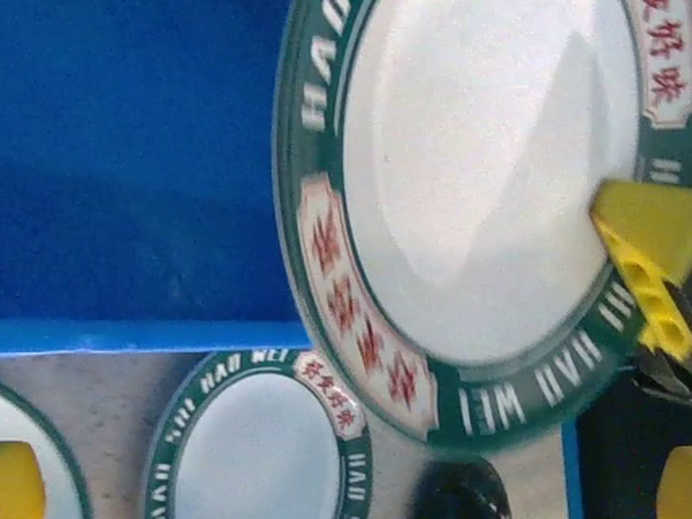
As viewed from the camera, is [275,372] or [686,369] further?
[275,372]

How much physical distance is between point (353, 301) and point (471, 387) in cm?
5.4

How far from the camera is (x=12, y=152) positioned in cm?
29.0

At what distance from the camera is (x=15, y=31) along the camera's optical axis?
0.296m

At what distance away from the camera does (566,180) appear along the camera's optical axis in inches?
8.33

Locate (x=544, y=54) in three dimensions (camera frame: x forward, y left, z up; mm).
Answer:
(196, -62, 64)

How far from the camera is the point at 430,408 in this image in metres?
0.168

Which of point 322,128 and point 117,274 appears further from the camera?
point 117,274

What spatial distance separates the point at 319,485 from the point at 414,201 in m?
0.298

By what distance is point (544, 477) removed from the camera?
68.8 centimetres

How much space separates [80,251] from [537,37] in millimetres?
233

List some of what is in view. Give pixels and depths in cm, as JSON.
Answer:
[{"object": "held plate", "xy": [493, 136], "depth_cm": 19.0}, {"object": "bin", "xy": [33, 105], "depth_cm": 29.9}]

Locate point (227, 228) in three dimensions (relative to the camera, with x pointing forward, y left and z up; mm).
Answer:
(383, 72, 19)

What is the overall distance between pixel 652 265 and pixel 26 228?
0.866 feet

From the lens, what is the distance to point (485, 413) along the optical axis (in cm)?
18.2

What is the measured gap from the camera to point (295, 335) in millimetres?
287

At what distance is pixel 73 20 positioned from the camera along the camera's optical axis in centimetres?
32.0

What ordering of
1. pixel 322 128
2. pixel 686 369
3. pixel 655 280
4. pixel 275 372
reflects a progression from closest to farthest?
pixel 322 128, pixel 655 280, pixel 686 369, pixel 275 372
